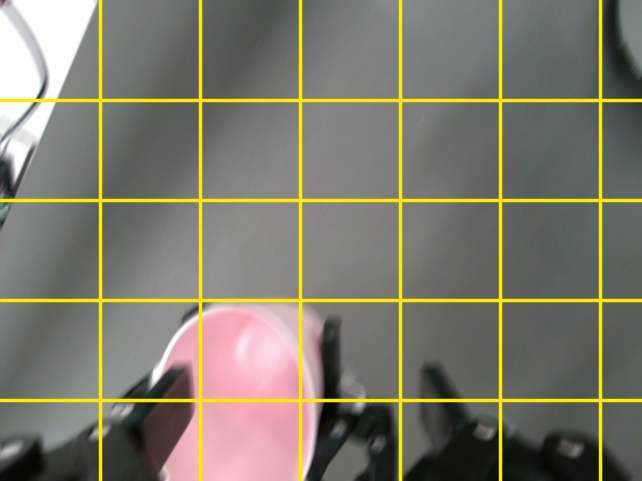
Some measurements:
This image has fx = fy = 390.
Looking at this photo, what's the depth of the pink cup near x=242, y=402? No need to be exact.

Around 21 centimetres.

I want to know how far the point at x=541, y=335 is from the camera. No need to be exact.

54 centimetres.

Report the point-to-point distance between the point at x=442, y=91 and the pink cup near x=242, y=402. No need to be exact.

Around 41 centimetres.

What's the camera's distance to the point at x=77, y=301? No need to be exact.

Approximately 59 centimetres.

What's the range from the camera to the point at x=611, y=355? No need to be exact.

It's roughly 54 centimetres from the lens.

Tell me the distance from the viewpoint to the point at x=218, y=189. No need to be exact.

52 centimetres from the camera.

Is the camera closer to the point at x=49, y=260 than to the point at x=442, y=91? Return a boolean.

false

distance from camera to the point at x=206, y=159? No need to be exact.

Around 51 centimetres.

